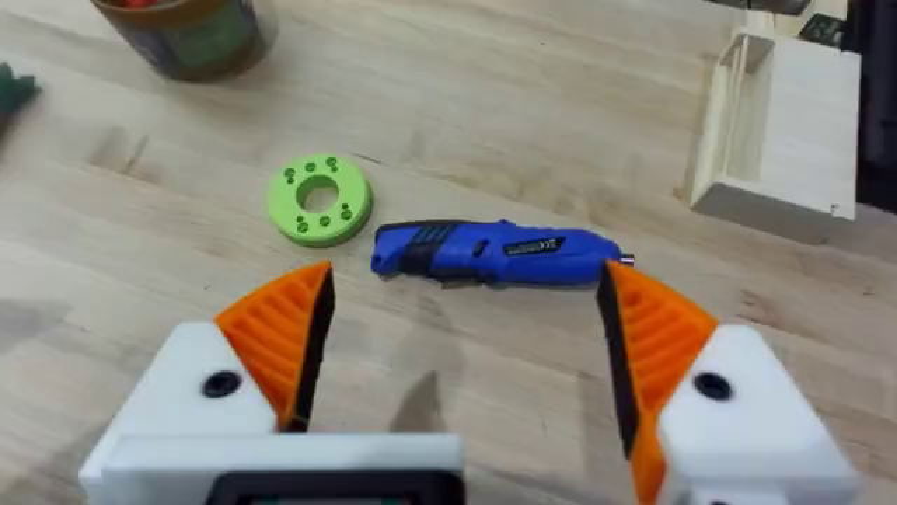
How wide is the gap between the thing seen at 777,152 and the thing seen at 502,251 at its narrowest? 97 millimetres
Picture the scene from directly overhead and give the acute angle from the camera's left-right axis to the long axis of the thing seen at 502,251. 4 deg
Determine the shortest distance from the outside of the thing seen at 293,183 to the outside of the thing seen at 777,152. 287 millimetres
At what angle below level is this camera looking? 68 deg
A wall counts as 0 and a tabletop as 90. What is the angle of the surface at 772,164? 89 deg
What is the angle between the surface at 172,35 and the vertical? 6 deg
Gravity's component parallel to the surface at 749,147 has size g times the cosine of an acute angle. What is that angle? 24 deg
